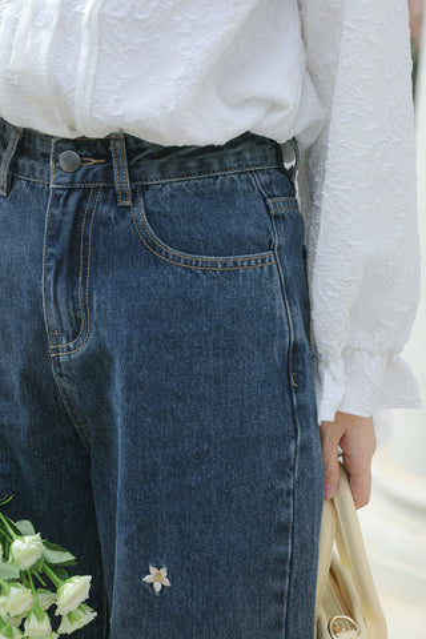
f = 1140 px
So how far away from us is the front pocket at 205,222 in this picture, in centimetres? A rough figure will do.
Roughly 89 cm.
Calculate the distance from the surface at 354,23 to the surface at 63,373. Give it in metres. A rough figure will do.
Around 0.36 m.
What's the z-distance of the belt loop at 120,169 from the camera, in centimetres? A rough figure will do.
That's 89 cm.
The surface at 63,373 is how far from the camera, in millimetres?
896 mm or so.
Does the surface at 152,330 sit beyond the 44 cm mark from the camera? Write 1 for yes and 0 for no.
1
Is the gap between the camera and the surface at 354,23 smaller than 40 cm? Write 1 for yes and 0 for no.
0
